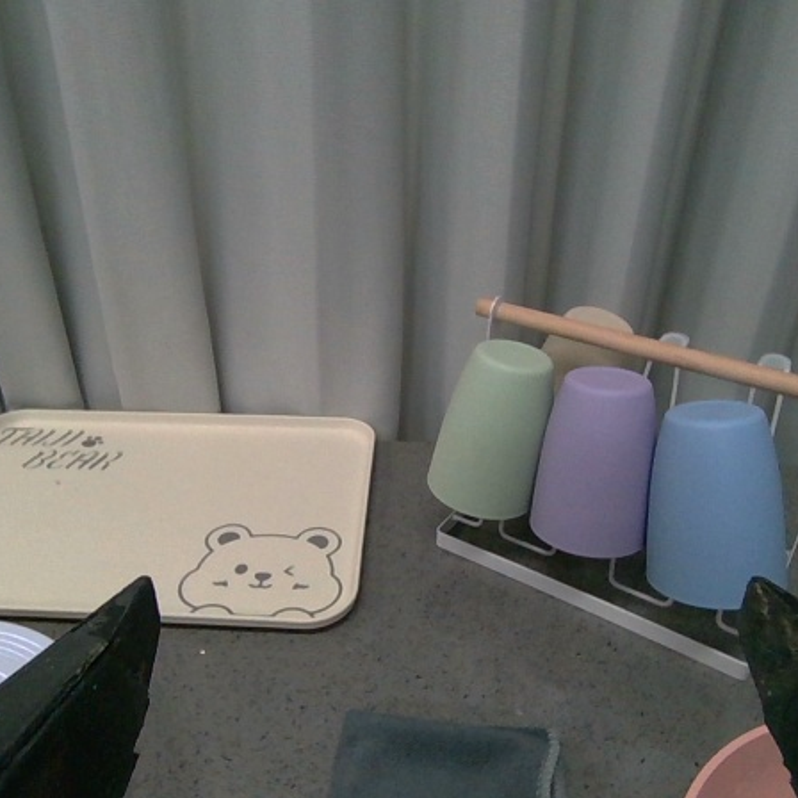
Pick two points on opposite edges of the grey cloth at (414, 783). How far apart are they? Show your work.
Real size ~ 12.0 cm
Edges: (330, 783), (563, 783)
Size in pixels = 563 - 330 = 233 px
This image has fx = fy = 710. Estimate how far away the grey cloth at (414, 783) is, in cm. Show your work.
Depth = focal length * real size / size in pixels = 710 * 12.0 / 233 = 36.6 cm
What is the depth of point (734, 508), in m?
0.39
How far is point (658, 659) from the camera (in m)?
0.45
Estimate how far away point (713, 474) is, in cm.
38.8
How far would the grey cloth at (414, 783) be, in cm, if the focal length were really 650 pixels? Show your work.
Depth = focal length * real size / size in pixels = 650 * 12.0 / 233 = 33.5 cm
